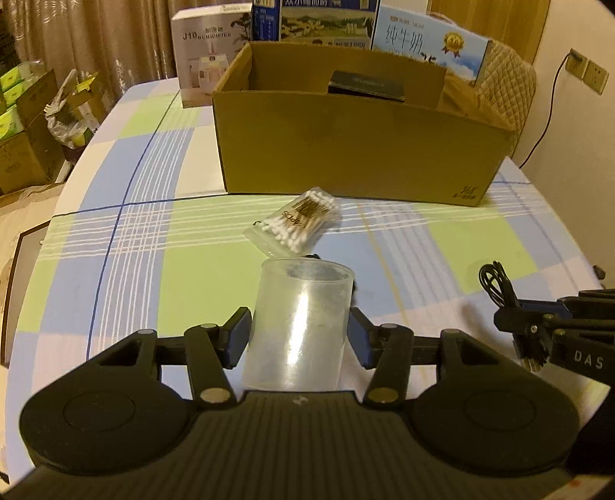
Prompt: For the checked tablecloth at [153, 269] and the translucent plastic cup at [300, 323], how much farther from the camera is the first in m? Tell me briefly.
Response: Just about 0.125 m.

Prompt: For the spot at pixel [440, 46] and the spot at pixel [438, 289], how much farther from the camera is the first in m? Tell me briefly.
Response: Just about 0.198 m.

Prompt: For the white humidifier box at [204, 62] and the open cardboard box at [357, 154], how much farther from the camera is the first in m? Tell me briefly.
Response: Just about 0.117 m.

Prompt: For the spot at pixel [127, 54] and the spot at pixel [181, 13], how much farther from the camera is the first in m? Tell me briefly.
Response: Just about 0.713 m.

